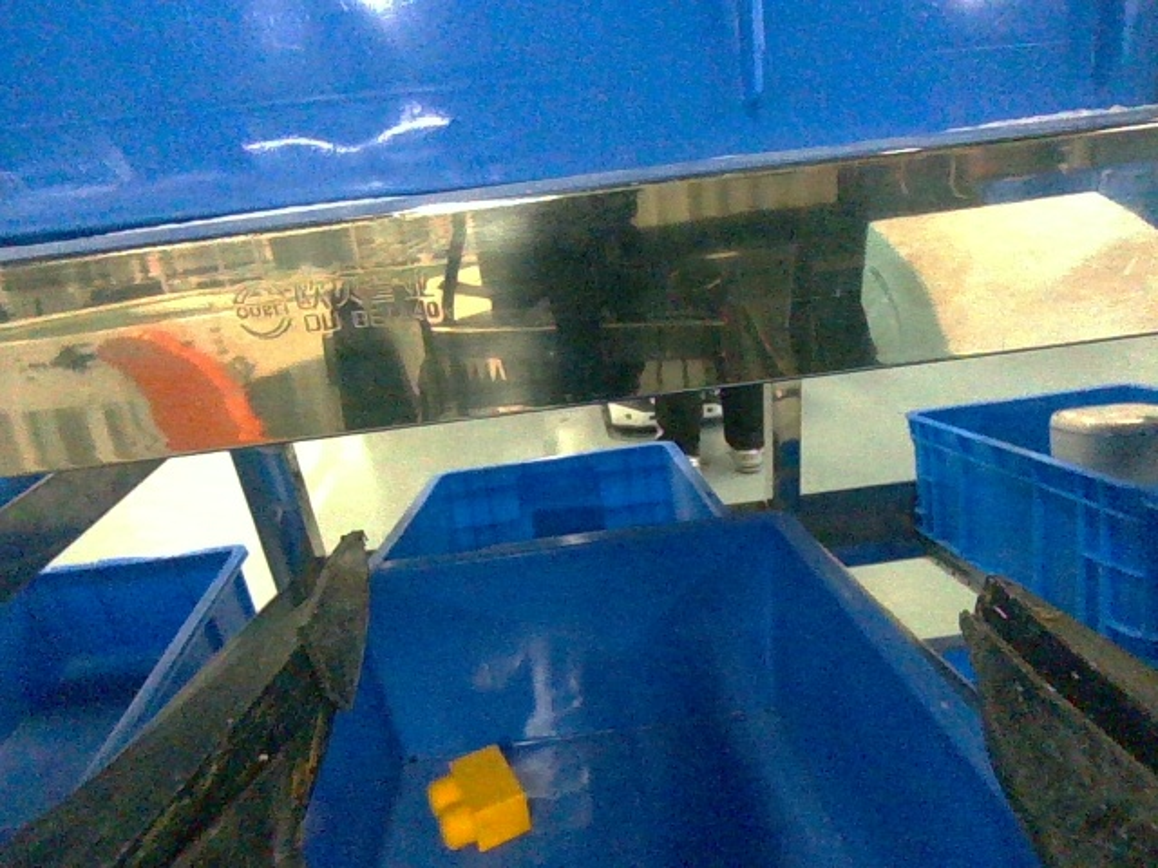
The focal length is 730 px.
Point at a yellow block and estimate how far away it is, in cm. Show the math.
Location: (480, 809)
Edges: (437, 818), (519, 785)
Span in pixels = sqrt((519 - 437)^2 + (818 - 785)^2) = 88 px
Real span: about 6.2 cm
Depth = focal length * real span / span in pixels = 730 * 6.2 / 88 = 51.4 cm
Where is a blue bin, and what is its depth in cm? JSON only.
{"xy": [697, 697], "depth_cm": 60.4}
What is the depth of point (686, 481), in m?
0.84
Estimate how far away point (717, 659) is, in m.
0.60
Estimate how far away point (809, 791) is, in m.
0.52
